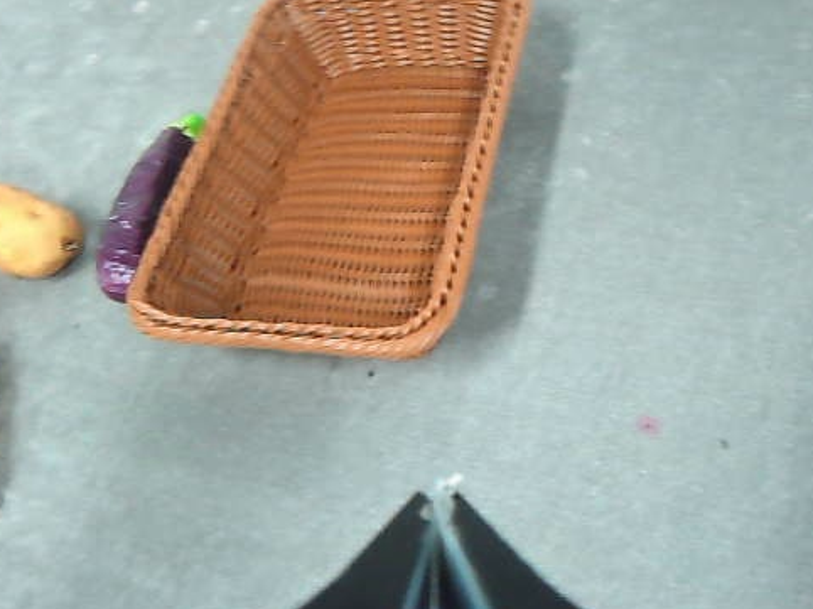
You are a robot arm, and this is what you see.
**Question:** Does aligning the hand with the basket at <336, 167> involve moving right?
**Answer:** no

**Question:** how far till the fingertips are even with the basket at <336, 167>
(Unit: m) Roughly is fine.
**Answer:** 0.41m

